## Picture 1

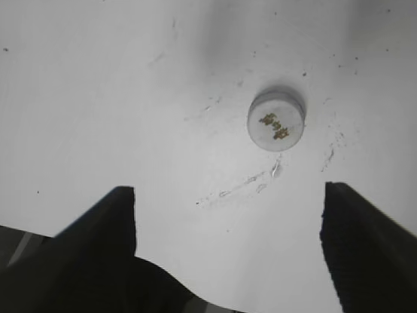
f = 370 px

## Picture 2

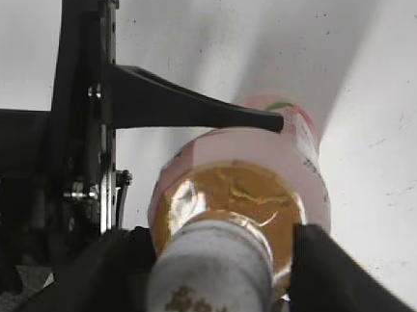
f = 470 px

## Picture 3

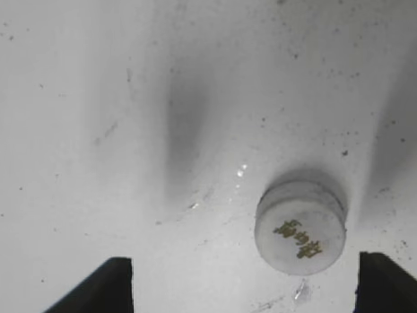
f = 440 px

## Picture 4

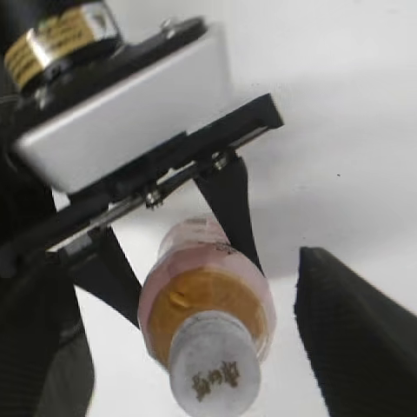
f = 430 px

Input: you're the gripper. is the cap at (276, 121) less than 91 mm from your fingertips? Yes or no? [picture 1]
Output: Yes
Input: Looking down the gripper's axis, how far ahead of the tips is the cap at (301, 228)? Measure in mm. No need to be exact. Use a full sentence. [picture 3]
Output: Moving straight along its axis, the tool tip reaches the level of the cap at (301, 228) after 19 mm.
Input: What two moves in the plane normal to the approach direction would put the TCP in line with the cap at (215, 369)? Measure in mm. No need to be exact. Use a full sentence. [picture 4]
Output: The horizontal and vertical correction to target the cap at (215, 369) is 10 mm right and 28 mm down.
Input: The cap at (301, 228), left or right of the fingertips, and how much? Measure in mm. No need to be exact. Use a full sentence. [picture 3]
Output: The arm's lateral step to align the jaws with the cap at (301, 228) is 18 mm right.
